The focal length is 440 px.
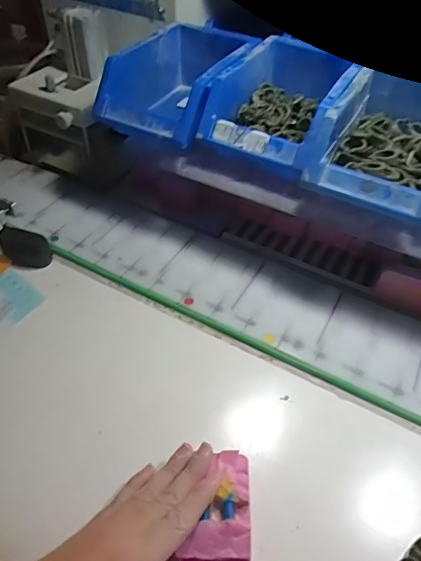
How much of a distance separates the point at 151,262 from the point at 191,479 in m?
0.256

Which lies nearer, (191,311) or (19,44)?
(191,311)

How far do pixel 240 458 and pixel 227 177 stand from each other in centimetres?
27.9

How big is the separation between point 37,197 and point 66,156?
0.479 feet

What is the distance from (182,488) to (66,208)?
39.5 centimetres

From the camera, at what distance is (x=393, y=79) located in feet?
1.544

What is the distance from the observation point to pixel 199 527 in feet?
1.018

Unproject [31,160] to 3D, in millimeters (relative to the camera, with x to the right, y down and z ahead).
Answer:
(-274, -184, 675)

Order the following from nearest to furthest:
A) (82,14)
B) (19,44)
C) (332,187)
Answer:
(332,187)
(82,14)
(19,44)

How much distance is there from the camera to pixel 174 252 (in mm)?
528

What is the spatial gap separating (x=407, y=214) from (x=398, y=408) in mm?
176

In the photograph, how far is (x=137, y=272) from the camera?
50.4 centimetres

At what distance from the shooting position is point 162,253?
525mm

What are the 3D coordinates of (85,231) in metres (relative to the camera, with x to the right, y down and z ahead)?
(-0.157, -0.062, 0.554)

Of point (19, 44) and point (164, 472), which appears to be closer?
point (164, 472)

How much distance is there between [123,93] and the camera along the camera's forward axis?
0.504 meters

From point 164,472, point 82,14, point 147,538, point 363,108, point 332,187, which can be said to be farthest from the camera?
point 82,14

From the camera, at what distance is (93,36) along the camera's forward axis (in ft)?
1.879

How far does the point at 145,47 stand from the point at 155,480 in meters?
0.459

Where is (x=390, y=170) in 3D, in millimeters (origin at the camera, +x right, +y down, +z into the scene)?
(173, -106, 423)

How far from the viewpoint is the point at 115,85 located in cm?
48.8

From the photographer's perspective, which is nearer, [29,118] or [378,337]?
[378,337]

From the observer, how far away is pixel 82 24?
55.0 cm
